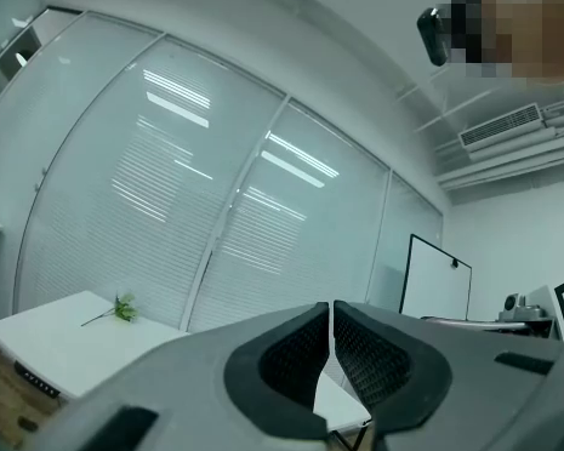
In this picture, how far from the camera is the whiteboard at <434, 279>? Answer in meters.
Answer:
1.098 m.
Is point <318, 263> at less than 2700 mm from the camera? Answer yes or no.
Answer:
Yes.
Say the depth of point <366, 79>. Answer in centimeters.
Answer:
144.6 cm.
